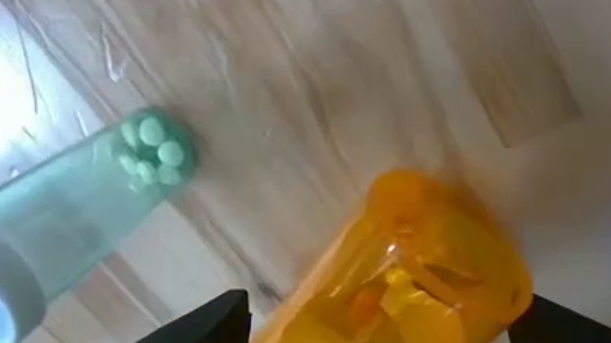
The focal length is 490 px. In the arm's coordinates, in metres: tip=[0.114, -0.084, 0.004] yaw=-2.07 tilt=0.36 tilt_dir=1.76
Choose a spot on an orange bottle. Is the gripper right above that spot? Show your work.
Orange bottle: pixel (381, 333)
Going straight down, the gripper lands at: (390, 315)
Gap right in the picture: about 0.000 m
Gap up in the picture: about -0.001 m
Picture right, in the arm's axes = (cos(yaw), sin(yaw)) = (cos(-2.07), sin(-2.07)) = (-0.479, -0.878)
Picture up, in the arm's axes = (-sin(yaw), cos(yaw)) = (0.878, -0.479)
Move = gap right * picture right + gap up * picture up = 0.000 * (-0.479, -0.878) + (-0.001) * (0.878, -0.479) = (-0.001, 0.000) m
Target = tip + move = (0.114, -0.084) + (-0.001, 0.000) = (0.113, -0.084) m
Length of the move = sqrt((-0.001)^2 + 0.000^2) = 0.001 m
Lined up (within 0.02 m)? 0.001 < 0.02, so yes
